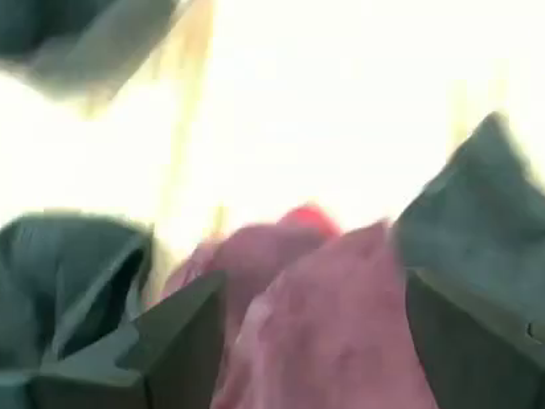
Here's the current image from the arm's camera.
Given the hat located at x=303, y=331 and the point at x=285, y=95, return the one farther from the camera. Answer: point at x=285, y=95
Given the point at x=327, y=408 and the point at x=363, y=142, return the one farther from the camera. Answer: point at x=363, y=142
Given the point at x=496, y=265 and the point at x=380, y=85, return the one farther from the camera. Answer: point at x=380, y=85
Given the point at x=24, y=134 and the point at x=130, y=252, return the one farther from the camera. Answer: point at x=24, y=134
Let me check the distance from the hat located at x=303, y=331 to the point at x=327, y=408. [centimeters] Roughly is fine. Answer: 5
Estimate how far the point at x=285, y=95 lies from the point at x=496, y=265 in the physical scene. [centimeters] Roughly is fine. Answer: 24
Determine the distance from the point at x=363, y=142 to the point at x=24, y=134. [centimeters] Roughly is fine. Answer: 33
